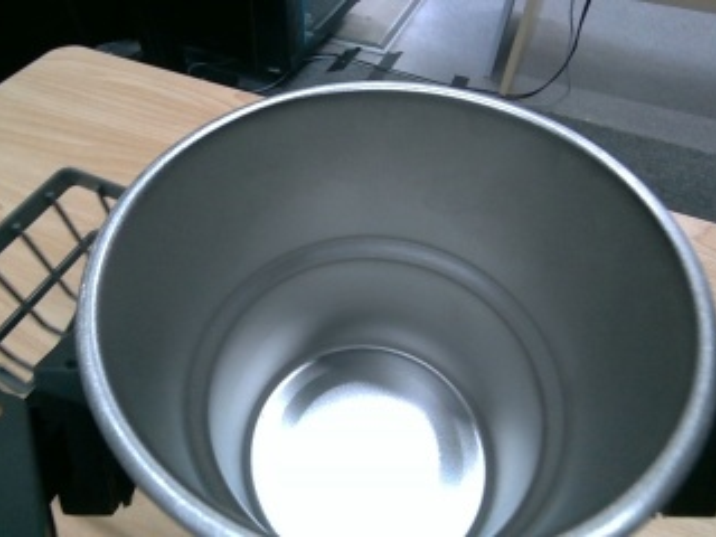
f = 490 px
What is the true 3D distance from the spot at 92,168 to the spot at 421,108? (Unit: inches)
14.2

Which of these two is further from the camera: the spot at 92,168, the spot at 506,195?
spot at 92,168

What is the depth value of the spot at 594,227? (Unit: inches)
2.8

For this image, determine the depth of the spot at 280,198. (Unit: inches)
3.2

At what distance from the camera does the spot at 421,108 appear? (Unit: inches)
3.0

